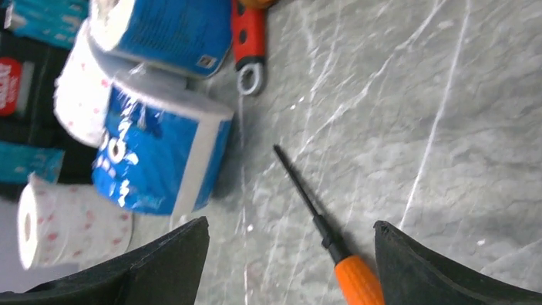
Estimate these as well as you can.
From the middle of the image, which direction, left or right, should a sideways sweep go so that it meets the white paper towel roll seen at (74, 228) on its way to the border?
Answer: Left.
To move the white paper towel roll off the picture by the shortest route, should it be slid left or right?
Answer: Left.
